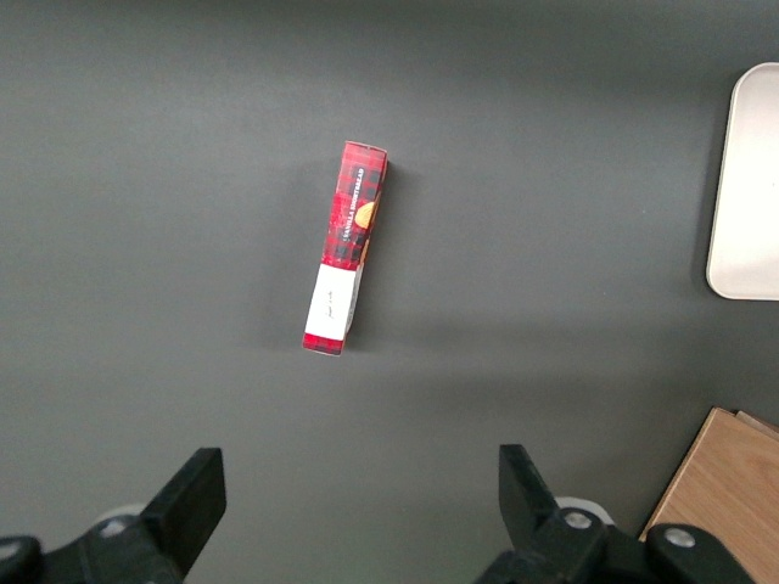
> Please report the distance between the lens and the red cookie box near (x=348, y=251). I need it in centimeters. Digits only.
45.6
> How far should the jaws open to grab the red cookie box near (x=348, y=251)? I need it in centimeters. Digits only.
4.3
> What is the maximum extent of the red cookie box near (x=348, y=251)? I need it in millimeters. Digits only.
225
